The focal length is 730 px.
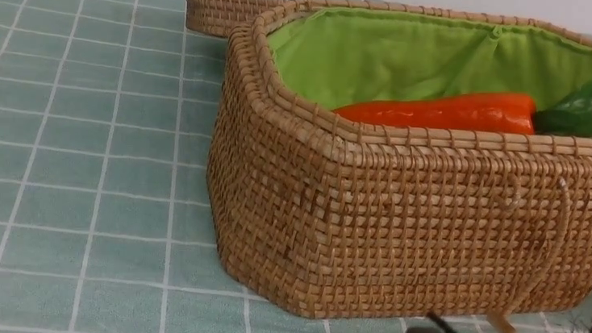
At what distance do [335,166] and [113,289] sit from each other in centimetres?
15.2

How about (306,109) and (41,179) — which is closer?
(306,109)

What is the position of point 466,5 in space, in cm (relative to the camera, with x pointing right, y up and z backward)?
(19.1, 18.1, -85.1)

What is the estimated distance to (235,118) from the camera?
16.26 inches

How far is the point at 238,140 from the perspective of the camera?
1.331ft

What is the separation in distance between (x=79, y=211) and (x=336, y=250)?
173 millimetres

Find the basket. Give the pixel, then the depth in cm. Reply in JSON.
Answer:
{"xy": [423, 218], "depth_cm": 39.0}

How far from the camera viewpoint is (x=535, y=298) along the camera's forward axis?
0.461 m

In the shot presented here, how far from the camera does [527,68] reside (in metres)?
0.523

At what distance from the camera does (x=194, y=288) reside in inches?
16.77

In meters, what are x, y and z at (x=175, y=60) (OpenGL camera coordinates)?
(-0.106, 0.093, -0.640)

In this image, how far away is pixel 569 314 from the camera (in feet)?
1.592

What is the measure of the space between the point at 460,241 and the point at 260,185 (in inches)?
4.48

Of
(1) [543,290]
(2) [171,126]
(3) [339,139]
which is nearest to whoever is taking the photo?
(3) [339,139]

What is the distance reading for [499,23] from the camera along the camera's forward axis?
51.3cm

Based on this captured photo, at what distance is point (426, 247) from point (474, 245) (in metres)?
0.029

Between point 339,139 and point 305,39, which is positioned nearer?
point 339,139

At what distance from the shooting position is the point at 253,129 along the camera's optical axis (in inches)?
15.04
